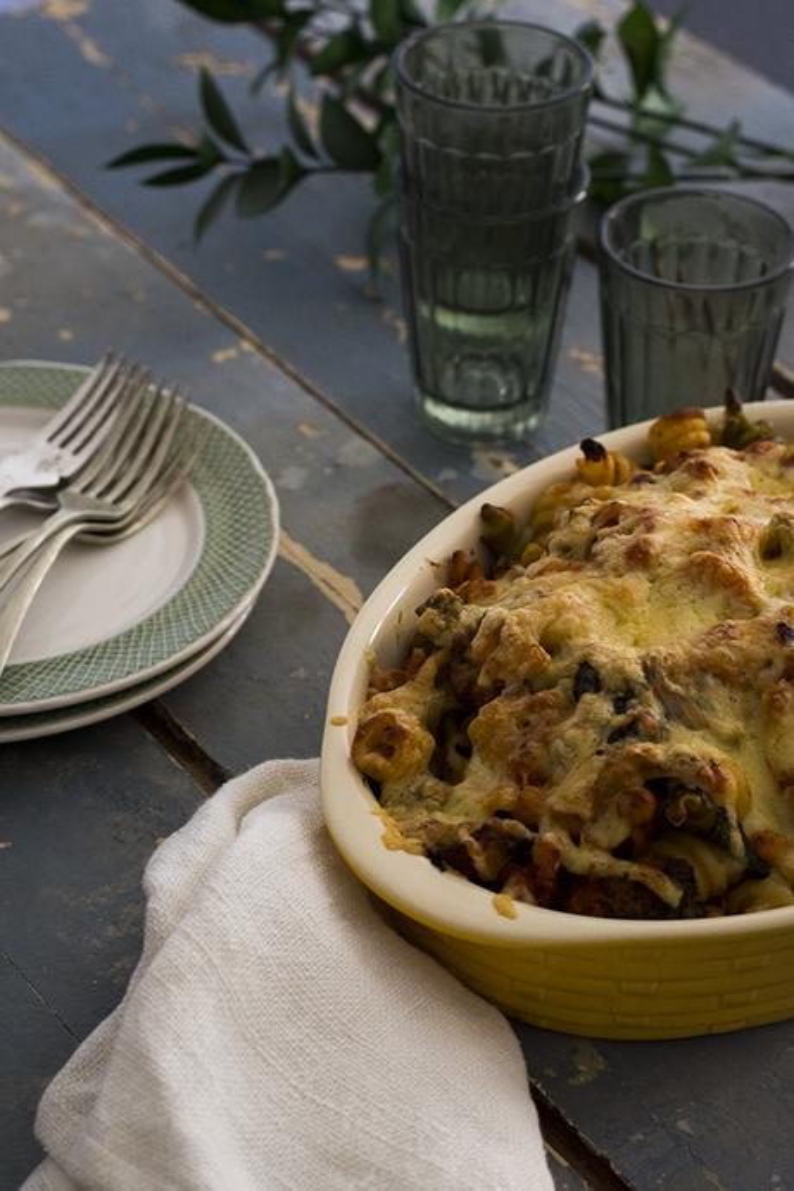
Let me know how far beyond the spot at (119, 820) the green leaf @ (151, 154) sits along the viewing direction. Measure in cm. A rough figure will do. 24 cm.
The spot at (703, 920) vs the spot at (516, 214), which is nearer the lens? The spot at (703, 920).
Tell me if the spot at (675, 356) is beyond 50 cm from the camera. Yes.
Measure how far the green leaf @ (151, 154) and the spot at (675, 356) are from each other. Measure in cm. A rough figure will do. 25 cm.
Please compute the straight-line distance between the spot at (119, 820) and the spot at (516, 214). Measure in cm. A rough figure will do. 28 cm.
